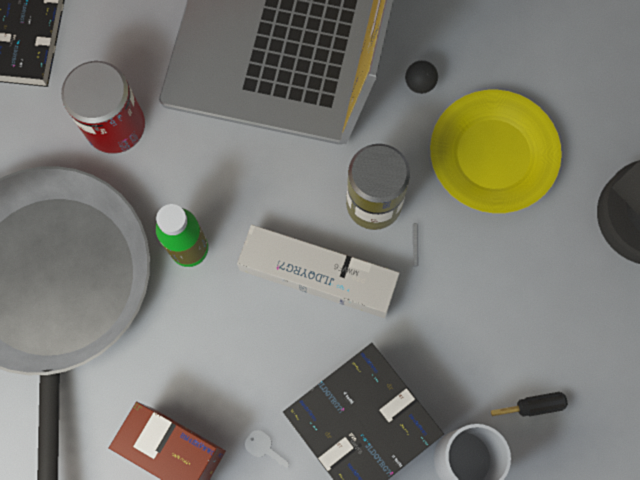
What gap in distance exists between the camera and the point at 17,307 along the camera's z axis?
43.31 inches

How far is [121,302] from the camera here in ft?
3.61

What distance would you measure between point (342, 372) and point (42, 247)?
38.8cm

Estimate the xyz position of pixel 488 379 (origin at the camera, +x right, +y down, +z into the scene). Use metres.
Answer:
(0.191, 0.158, 1.079)

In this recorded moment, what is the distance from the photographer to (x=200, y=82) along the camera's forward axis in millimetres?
1158

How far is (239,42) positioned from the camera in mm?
1170

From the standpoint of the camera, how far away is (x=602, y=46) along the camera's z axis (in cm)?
117.8

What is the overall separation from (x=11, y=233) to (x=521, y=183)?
0.60 m

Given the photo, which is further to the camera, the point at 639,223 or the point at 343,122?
the point at 343,122

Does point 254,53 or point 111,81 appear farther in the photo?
point 254,53

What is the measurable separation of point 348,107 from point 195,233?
0.25 meters

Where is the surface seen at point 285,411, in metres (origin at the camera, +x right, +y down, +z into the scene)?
(-0.036, 0.179, 0.998)

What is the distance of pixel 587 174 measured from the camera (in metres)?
1.14

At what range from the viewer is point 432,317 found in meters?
1.10

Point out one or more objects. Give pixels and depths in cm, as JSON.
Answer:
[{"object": "screwdriver", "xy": [536, 405], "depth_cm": 105.2}, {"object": "can", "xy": [377, 186], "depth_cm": 100.9}]

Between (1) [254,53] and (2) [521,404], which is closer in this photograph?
(2) [521,404]

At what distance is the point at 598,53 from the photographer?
117.6cm

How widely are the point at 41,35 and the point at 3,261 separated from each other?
0.920 ft
